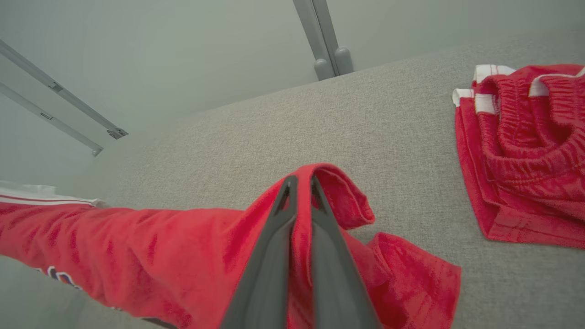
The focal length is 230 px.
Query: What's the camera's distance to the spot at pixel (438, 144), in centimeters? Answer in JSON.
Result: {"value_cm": 19.7}
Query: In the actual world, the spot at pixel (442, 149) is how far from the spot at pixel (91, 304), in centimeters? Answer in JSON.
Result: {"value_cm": 42.7}
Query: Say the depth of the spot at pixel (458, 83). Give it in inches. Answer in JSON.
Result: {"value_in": 9.1}
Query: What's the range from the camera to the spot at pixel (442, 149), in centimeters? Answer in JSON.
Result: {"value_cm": 19.3}
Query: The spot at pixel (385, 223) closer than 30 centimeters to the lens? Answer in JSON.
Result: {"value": true}
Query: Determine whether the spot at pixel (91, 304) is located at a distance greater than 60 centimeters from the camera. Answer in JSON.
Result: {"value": false}
